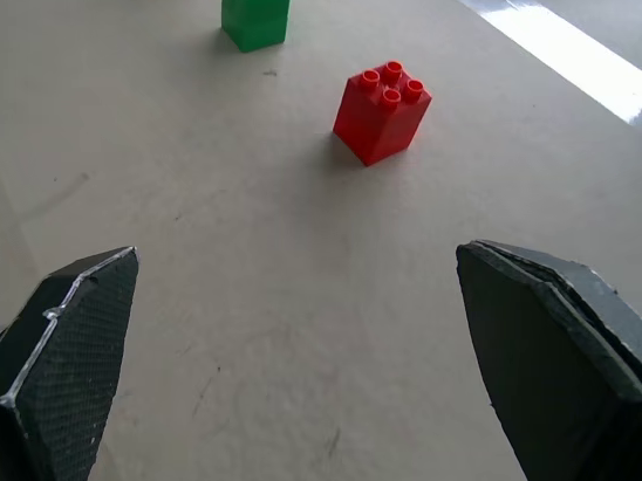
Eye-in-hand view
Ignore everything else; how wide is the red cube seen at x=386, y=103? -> To grasp the red cube seen at x=386, y=103, the gripper must open about 4.5 centimetres.
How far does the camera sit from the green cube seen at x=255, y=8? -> Looking through the camera, the green cube seen at x=255, y=8 is about 26.8 centimetres away.
